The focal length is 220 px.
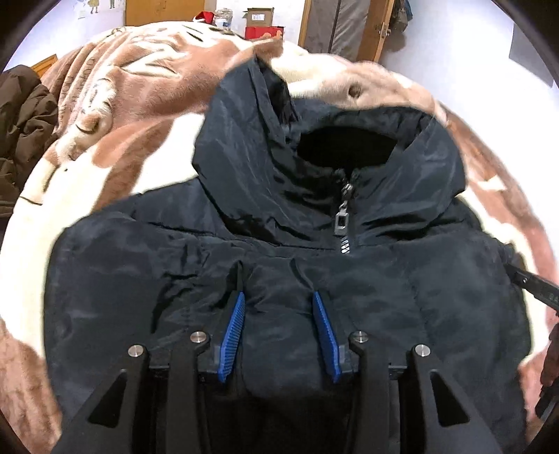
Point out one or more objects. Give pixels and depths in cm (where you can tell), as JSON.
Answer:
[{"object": "wardrobe", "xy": [166, 10]}, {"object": "dark navy hooded puffer jacket", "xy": [279, 216], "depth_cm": 15.4}, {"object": "brown coat", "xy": [24, 132]}]

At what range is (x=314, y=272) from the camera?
0.377 feet

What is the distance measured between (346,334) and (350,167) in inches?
5.21

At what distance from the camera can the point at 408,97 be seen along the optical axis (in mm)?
326

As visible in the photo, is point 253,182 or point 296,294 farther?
point 253,182

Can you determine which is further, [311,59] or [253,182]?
[311,59]

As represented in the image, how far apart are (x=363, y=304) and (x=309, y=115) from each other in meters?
0.230

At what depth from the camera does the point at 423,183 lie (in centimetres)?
15.9

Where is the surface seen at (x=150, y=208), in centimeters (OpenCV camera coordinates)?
(-10.0, -2.5, 14.9)

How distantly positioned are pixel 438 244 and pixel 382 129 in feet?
0.545

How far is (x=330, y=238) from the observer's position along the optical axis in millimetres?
156

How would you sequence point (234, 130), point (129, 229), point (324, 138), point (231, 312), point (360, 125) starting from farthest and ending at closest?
point (360, 125) > point (234, 130) > point (324, 138) > point (129, 229) > point (231, 312)

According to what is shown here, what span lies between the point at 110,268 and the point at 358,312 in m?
0.140

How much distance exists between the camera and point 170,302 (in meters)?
0.098

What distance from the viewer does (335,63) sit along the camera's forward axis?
0.327m

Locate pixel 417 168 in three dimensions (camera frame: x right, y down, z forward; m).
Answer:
(0.133, -0.067, 0.162)

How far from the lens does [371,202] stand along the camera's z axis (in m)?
0.163

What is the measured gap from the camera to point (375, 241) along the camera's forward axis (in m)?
0.158
